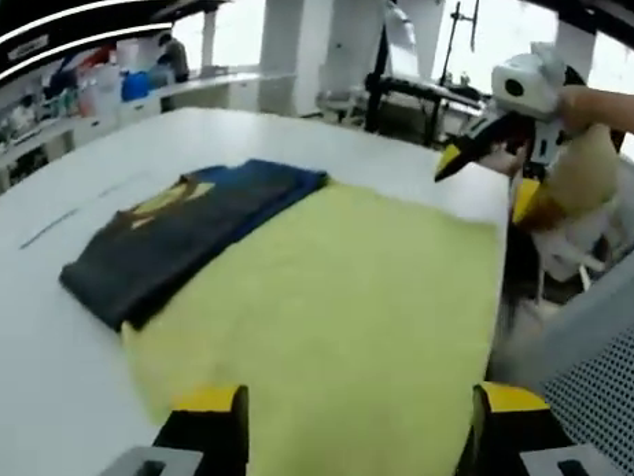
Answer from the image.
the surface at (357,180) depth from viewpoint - 42.7 centimetres.
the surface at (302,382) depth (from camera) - 16.4 centimetres.
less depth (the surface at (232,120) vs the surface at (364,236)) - The surface at (364,236).
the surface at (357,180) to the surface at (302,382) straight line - 32.3 centimetres.
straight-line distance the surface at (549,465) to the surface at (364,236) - 26.9 centimetres.
